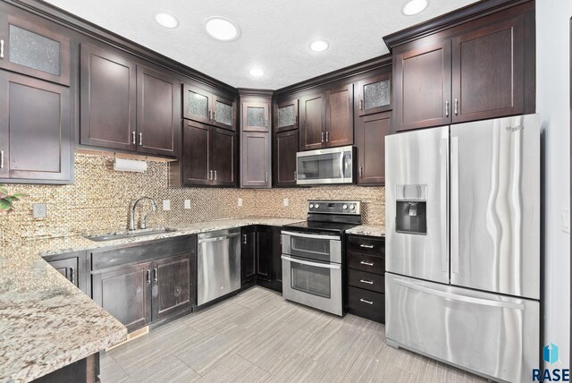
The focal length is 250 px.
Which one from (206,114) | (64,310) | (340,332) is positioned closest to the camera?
(64,310)

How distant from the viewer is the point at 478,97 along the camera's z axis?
75.9 inches

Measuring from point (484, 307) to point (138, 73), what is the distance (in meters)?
3.42

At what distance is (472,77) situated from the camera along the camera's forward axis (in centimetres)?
196

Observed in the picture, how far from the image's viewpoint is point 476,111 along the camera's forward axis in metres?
1.93

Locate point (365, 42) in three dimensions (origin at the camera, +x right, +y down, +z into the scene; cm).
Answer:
(73, -137, 235)

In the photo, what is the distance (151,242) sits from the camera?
2.31 metres

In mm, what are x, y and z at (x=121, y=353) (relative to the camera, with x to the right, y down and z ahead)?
(-1313, 1291, 2025)

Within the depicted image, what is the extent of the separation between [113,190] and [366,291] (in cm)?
271

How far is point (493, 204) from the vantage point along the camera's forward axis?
5.50ft

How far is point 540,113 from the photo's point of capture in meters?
1.71

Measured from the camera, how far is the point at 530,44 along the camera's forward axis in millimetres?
1766

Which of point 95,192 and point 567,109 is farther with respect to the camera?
point 95,192

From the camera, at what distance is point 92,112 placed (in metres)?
2.14

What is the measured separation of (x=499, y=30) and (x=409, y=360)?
2548 millimetres

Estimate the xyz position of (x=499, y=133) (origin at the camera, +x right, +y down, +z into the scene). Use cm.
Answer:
(139, -38, 166)

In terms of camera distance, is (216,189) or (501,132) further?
(216,189)

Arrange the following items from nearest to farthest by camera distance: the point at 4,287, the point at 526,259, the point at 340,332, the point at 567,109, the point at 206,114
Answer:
the point at 4,287, the point at 567,109, the point at 526,259, the point at 340,332, the point at 206,114

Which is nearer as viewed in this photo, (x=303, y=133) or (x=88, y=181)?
(x=88, y=181)

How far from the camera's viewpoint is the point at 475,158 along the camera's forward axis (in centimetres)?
174

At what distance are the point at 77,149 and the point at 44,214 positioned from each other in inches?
23.2

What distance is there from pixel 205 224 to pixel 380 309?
7.12 ft

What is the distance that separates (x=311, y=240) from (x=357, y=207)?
0.73 metres
